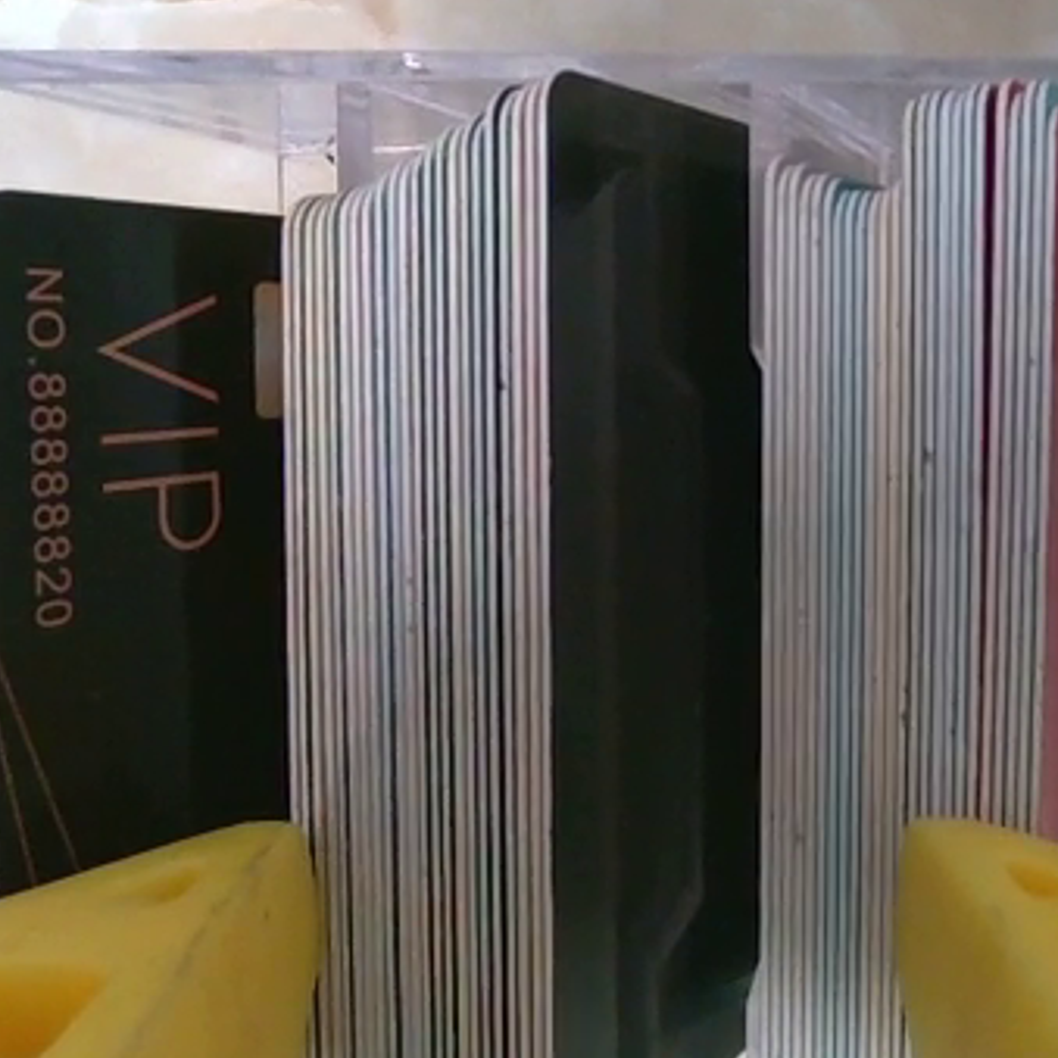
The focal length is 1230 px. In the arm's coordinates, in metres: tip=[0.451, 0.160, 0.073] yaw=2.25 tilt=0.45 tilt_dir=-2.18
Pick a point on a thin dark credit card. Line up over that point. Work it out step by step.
Thin dark credit card: at (123, 432)
Where the gripper would land: (607, 879)
Gap right in the picture ~ -0.032 m
Gap up in the picture ~ 0.035 m
Picture right, in the arm's axes = (cos(yaw), sin(yaw)) = (cos(2.25), sin(2.25)) = (-0.628, 0.778)
Picture up, in the arm's axes = (-sin(yaw), cos(yaw)) = (-0.778, -0.628)
Move = gap right * picture right + gap up * picture up = -0.032 * (-0.628, 0.778) + 0.035 * (-0.778, -0.628) = (-0.007, -0.047) m
Goal = tip + move = (0.451, 0.160) + (-0.007, -0.047) = (0.444, 0.113) m
Length of the move = sqrt((-0.007)**2 + (-0.047)**2) = 0.048 m
Already lined up (within 0.02 m)? 0.048 >= 0.02, so no
